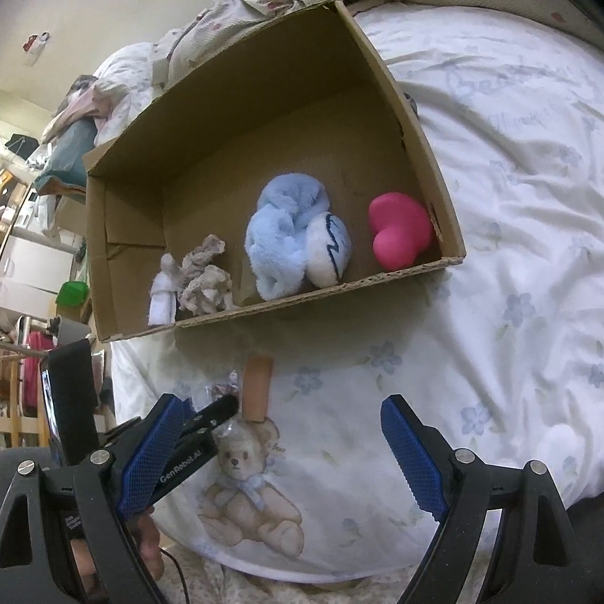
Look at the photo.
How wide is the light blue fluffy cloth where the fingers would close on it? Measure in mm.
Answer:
Around 37 mm.
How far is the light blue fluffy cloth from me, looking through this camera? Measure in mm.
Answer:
Around 183 mm.
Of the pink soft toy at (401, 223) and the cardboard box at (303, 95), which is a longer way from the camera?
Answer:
The cardboard box.
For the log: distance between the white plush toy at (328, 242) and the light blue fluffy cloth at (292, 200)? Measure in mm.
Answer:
Around 46 mm.
